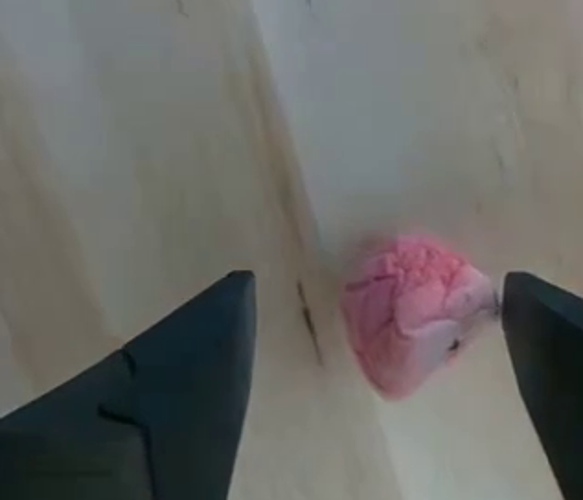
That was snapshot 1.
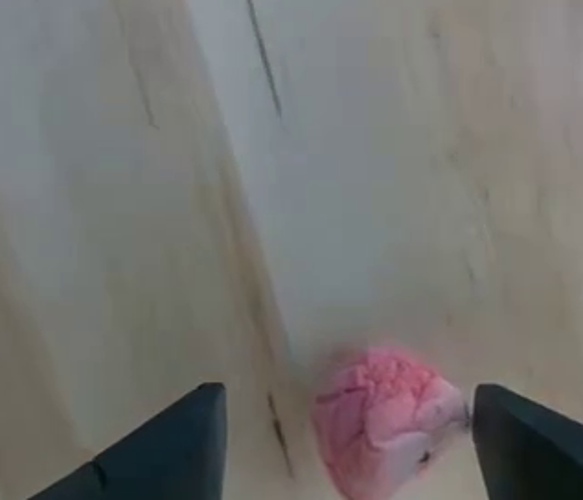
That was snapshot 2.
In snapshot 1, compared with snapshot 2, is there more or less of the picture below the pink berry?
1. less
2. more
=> 2
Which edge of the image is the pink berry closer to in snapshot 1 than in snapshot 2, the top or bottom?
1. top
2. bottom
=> 1
